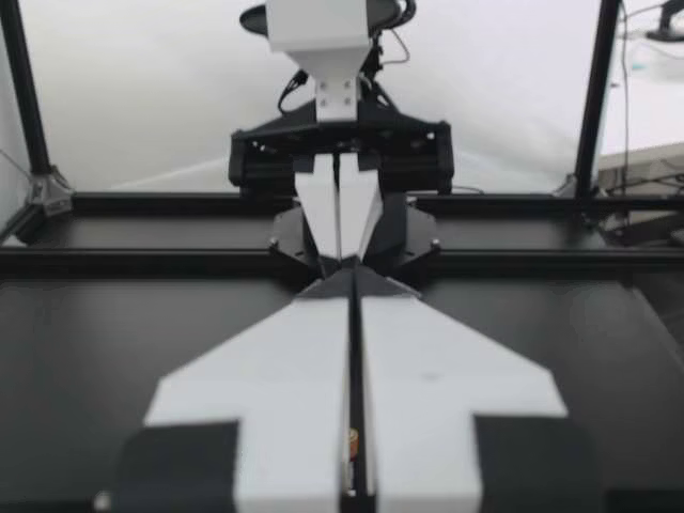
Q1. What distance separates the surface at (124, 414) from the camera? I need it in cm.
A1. I'd estimate 56.2 centimetres.

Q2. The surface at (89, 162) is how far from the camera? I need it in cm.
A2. 95.2 centimetres.

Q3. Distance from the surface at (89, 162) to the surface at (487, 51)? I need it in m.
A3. Somewhere around 0.567 metres.

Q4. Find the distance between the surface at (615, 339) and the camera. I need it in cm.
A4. Somewhere near 65.1 centimetres.

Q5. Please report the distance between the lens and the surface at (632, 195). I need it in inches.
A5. 36.1 inches or so.

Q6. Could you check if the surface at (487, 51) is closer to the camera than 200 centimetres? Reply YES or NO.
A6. YES

